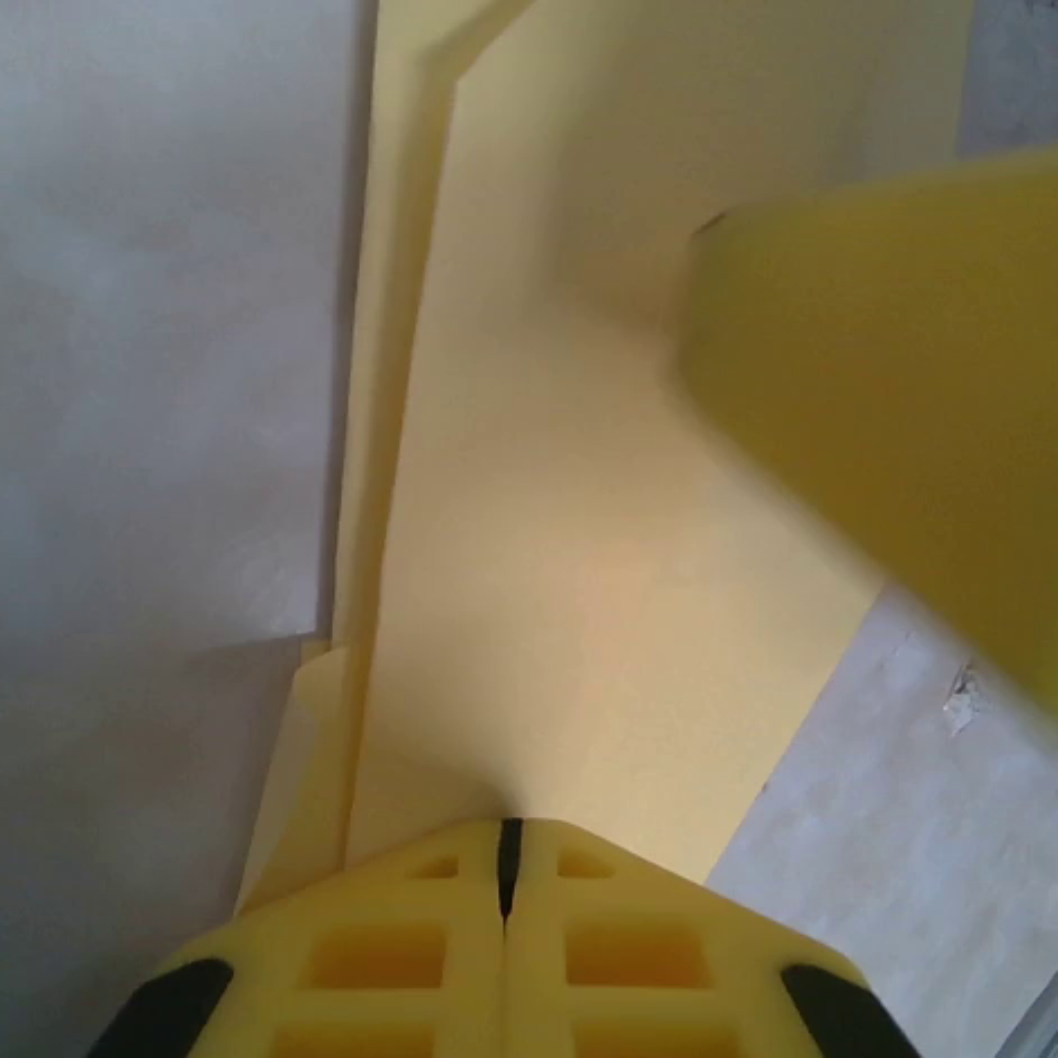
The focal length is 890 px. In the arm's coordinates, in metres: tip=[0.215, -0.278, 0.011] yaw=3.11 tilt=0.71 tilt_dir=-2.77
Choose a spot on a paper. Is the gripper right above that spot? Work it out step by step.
Paper: at (580, 585)
Where the gripper would land: (493, 861)
Error right in the image ≈ 0.010 m
Error up in the image ≈ 0.029 m
Image right, in the arm's axes = (cos(yaw), sin(yaw)) = (cos(3.11), sin(3.11)) = (-1.000, 0.032)
Image up, in the arm's axes = (-sin(yaw), cos(yaw)) = (-0.032, -1.000)
Move = error right × image right + error up × image up = 0.010 × (-1.000, 0.032) + 0.029 × (-0.032, -1.000) = (-0.011, -0.029) m
Target = tip + move = (0.215, -0.278) + (-0.011, -0.029) = (0.204, -0.307) m
Length of the move = √((-0.011)² + (-0.029)²) = 0.031 m
Lined up (within 0.02 m)? 0.031 ≥ 0.02, so no
